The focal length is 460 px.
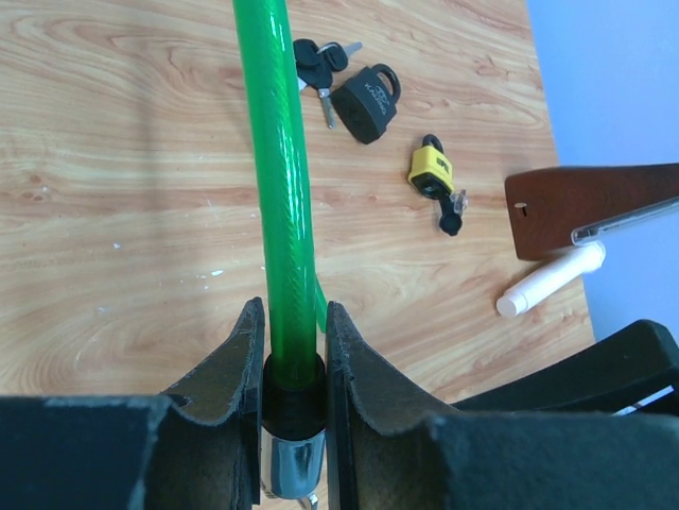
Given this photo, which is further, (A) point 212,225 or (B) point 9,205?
(A) point 212,225

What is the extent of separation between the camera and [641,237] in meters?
0.699

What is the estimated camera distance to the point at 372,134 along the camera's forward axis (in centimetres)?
41.5

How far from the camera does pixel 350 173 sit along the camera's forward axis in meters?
0.418

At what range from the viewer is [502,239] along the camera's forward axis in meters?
0.573

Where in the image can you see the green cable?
(279, 181)

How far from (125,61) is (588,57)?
695 mm

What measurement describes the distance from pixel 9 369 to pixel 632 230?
777mm

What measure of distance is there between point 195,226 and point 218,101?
99mm

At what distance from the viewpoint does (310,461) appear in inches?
4.57

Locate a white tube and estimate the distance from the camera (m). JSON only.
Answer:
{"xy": [552, 278], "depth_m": 0.571}

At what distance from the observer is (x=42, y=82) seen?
0.261 meters

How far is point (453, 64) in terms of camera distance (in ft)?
1.835

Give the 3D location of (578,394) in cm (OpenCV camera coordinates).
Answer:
(8.8, 5.2, 17.5)

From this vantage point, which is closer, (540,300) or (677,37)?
(540,300)

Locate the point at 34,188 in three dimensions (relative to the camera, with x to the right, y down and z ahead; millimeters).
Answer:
(-176, -38, 250)

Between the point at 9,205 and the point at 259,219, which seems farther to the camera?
the point at 259,219

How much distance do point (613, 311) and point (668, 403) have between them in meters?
0.644

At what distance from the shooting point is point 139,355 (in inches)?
10.83
